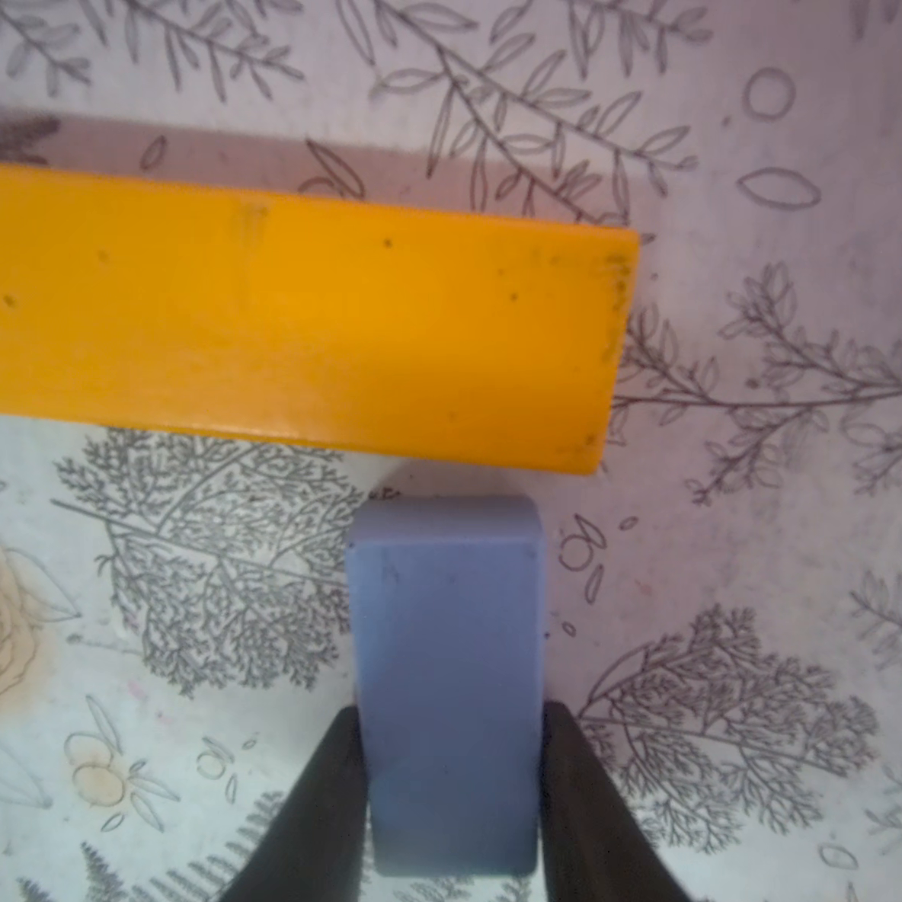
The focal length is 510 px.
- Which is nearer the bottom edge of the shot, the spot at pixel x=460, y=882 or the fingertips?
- The spot at pixel x=460, y=882 is nearer the bottom of the shot than the fingertips.
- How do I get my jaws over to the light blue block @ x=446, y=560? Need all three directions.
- You'd move 0.1 centimetres to the left, 4.1 centimetres up and 0.3 centimetres back.
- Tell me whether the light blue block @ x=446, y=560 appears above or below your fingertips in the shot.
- The light blue block @ x=446, y=560 appears above the fingertips in the shot.
